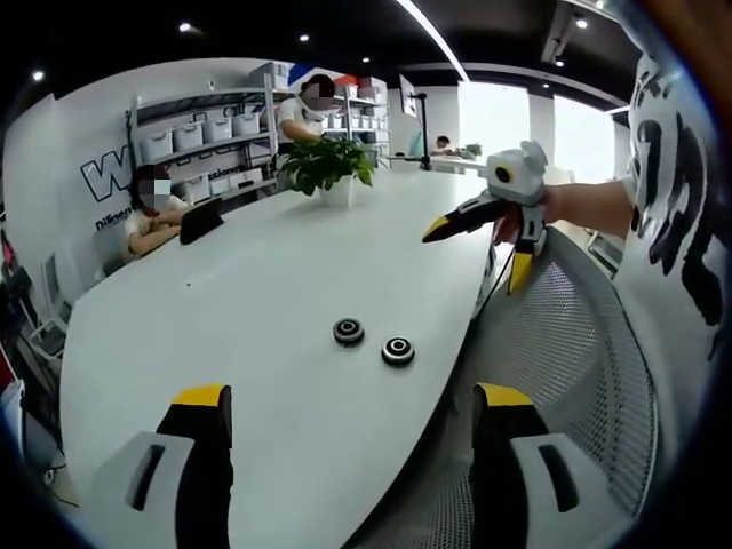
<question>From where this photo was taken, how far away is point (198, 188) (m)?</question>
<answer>I'd say 1.88 m.</answer>
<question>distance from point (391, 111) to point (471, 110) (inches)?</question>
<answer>72 in or so.</answer>
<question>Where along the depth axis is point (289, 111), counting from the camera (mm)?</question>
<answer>1263 mm from the camera.</answer>
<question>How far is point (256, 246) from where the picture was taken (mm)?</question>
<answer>The camera is 665 mm from point (256, 246).</answer>
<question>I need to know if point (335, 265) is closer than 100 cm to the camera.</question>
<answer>yes</answer>
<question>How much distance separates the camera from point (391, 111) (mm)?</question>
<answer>Roughly 4583 mm from the viewpoint.</answer>
